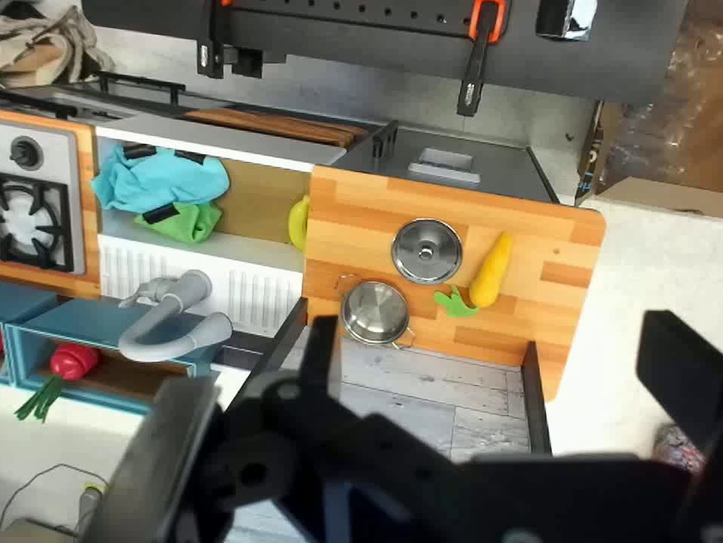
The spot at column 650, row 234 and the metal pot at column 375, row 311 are 789 mm apart.
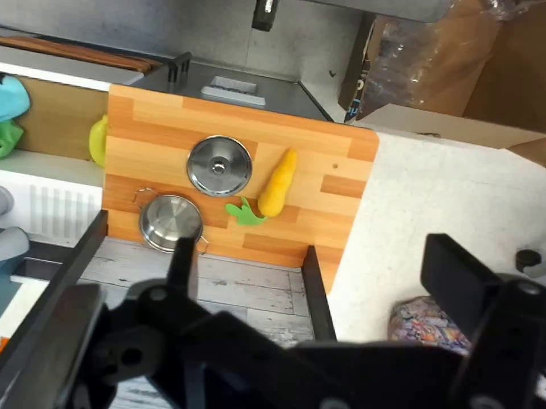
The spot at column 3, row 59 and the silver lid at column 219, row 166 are 372 mm apart.
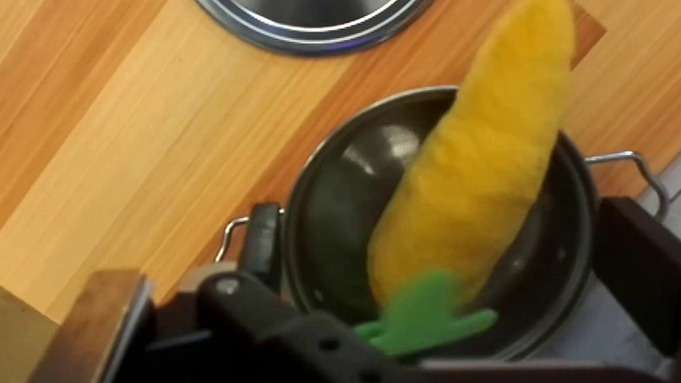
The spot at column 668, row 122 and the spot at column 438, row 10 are 87 mm apart.
